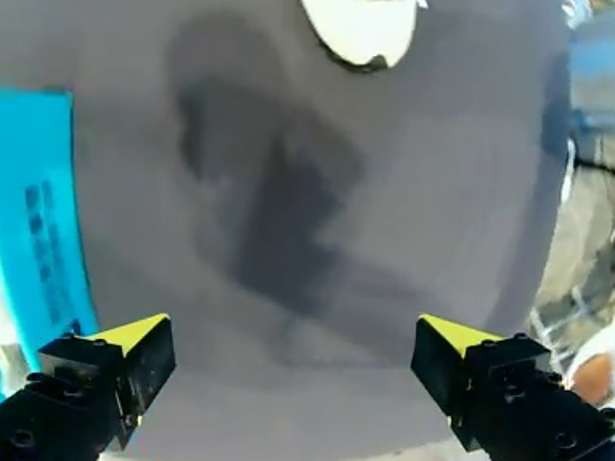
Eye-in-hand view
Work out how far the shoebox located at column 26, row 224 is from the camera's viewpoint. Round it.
0.21m

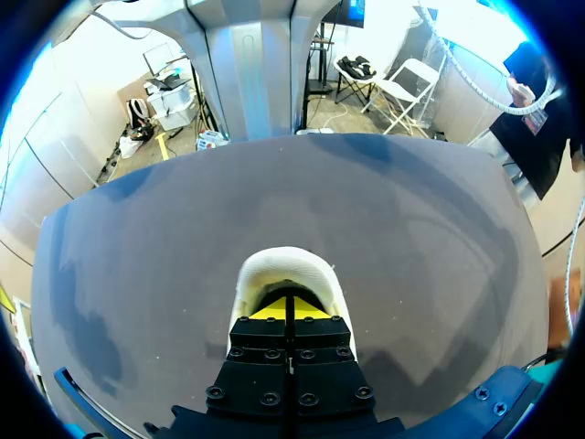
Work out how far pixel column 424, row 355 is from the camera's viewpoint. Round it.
0.14m

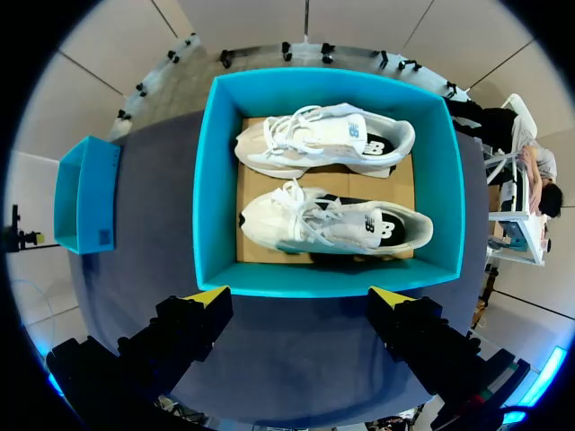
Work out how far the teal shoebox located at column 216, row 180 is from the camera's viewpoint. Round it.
0.25m

